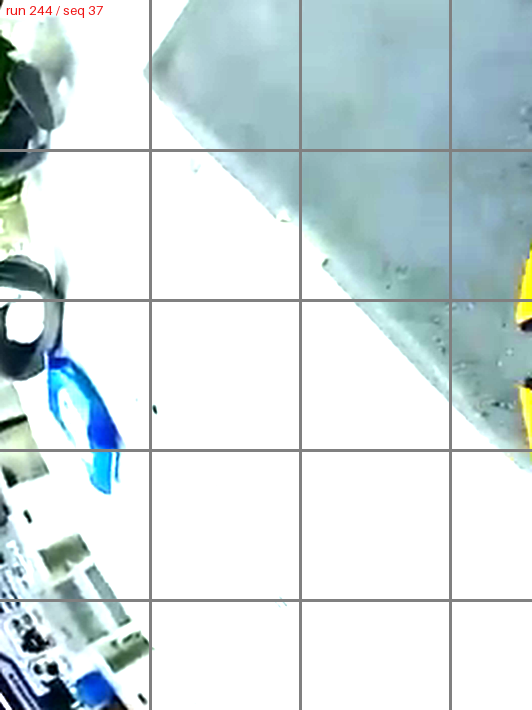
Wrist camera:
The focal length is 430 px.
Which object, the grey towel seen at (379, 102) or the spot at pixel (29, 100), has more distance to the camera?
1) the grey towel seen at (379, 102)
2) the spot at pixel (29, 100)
2

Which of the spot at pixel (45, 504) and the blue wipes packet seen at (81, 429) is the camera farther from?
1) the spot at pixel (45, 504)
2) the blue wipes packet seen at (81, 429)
1

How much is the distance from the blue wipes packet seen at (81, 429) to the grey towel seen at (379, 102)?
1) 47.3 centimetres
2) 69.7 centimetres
1

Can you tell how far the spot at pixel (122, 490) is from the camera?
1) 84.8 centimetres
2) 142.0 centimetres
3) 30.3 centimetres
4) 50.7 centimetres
4

